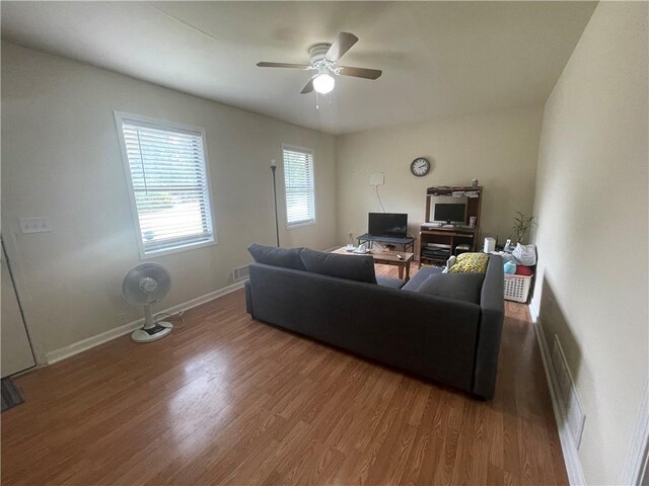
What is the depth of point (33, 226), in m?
2.041
